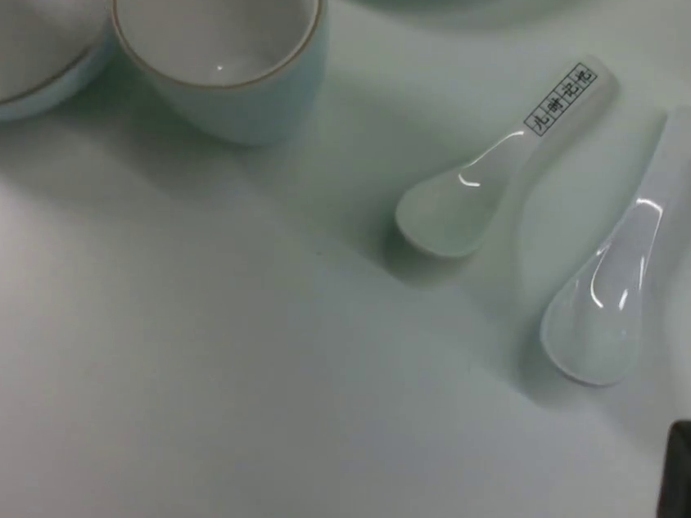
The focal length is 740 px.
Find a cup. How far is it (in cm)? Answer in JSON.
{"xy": [222, 33], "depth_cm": 33.1}
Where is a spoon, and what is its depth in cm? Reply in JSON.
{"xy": [448, 207], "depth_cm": 31.7}
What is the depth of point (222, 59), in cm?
33.5
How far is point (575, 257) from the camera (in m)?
0.324
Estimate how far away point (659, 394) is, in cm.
31.0
